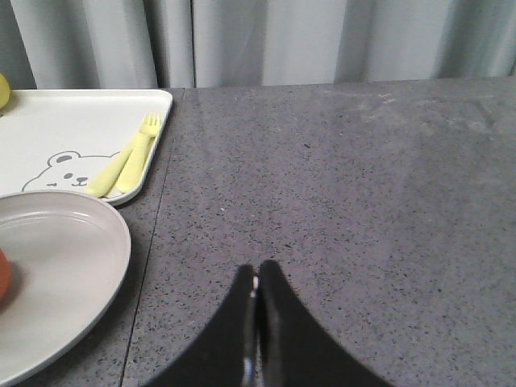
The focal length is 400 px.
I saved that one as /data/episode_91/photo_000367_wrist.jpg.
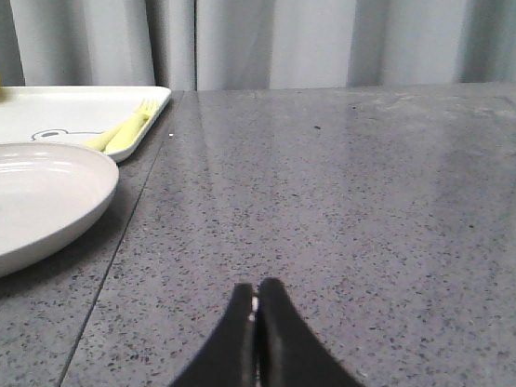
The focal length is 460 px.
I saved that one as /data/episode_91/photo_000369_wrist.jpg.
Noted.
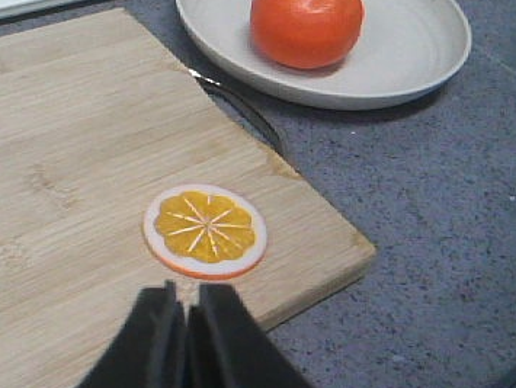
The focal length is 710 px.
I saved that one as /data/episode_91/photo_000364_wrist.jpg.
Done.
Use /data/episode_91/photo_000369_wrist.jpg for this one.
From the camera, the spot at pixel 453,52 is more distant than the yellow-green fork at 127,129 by 224 mm.
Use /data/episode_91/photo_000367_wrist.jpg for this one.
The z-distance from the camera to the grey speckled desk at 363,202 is 409 mm.
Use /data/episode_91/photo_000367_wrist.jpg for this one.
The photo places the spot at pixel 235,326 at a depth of 79 mm.
